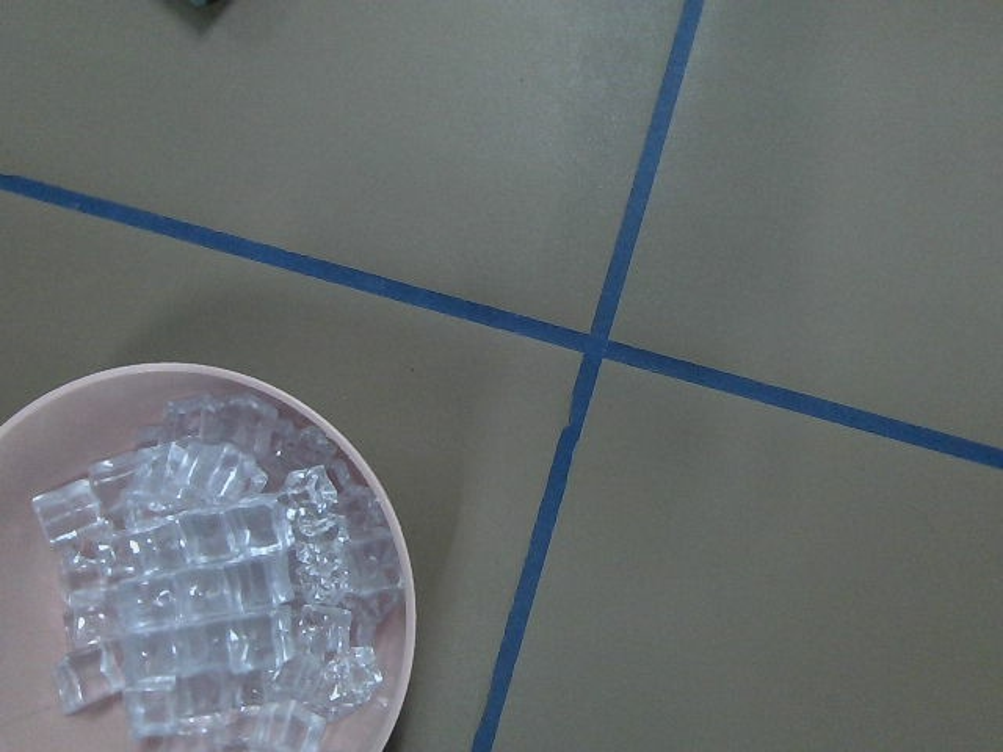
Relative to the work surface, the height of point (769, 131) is 0.0cm.
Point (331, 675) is 5.4cm above the work surface.
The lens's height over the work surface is 38.0cm.
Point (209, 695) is 5.7cm above the work surface.
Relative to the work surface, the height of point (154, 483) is 6.3cm.
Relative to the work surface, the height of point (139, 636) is 5.8cm.
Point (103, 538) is 5.0cm above the work surface.
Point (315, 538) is 5.7cm above the work surface.
